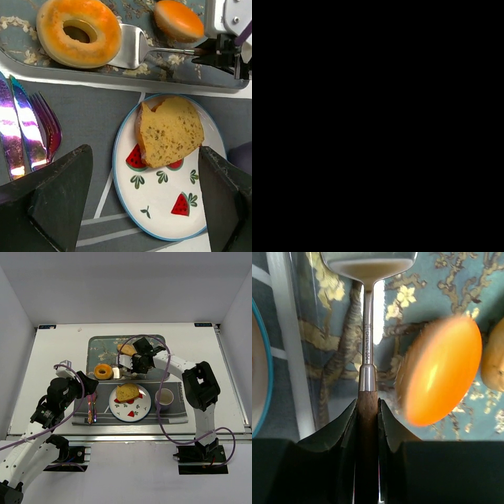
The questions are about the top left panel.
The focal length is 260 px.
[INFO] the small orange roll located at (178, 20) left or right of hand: Right.
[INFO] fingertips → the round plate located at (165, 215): 0.236 meters.
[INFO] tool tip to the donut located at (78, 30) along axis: 0.198 meters.
